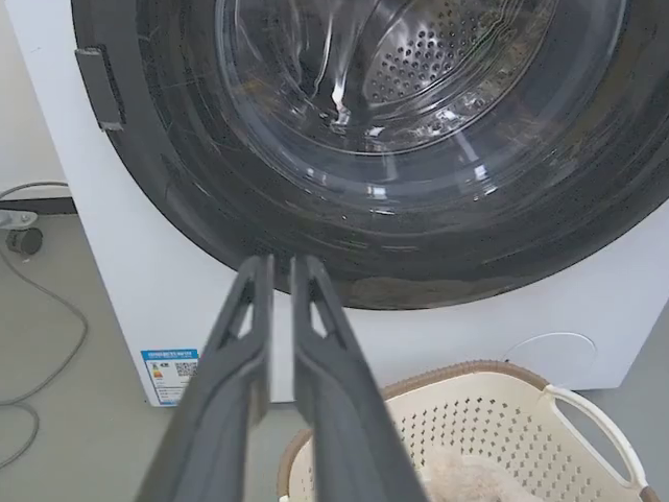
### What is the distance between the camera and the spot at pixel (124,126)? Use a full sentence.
The depth of the spot at pixel (124,126) is 0.378 m.

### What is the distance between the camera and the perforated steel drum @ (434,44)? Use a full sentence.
The depth of the perforated steel drum @ (434,44) is 0.437 m.

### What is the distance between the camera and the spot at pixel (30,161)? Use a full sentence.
The depth of the spot at pixel (30,161) is 1.010 m.

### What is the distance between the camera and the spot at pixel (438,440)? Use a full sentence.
The depth of the spot at pixel (438,440) is 0.600 m.

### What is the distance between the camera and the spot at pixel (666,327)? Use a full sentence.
The depth of the spot at pixel (666,327) is 0.805 m.

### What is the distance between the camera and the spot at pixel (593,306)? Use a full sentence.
The depth of the spot at pixel (593,306) is 0.579 m.

